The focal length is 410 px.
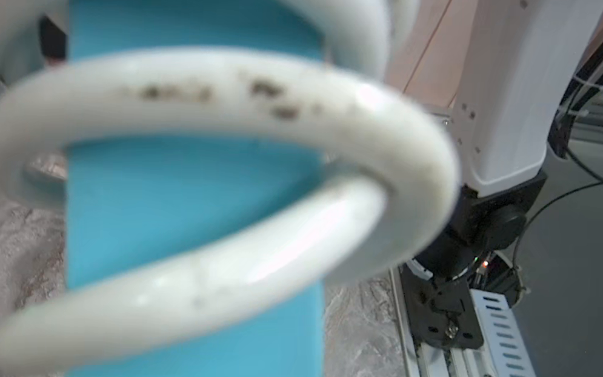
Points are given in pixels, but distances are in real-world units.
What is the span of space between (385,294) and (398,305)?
1.6cm

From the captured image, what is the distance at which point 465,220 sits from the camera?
423 millimetres

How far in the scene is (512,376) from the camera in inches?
17.38

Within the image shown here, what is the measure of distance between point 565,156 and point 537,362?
0.37 metres

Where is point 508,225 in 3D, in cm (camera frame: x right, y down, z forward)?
(17.2, 3.5, 41.7)

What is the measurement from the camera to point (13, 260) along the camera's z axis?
0.35m

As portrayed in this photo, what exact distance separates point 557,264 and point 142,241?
0.62 metres

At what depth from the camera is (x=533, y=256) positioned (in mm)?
572

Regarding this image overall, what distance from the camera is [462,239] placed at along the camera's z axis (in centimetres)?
44.1

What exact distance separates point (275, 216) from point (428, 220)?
24 mm

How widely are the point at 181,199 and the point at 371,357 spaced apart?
0.40m

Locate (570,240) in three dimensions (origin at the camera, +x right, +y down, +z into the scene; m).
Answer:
(0.319, 0.069, 0.611)

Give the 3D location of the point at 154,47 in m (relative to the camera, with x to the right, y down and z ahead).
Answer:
(-0.019, -0.017, 0.053)

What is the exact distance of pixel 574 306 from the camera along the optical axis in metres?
0.53

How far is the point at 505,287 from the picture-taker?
522 millimetres

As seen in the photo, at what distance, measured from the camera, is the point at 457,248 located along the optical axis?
0.45 metres

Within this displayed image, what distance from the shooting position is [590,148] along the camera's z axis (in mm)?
773
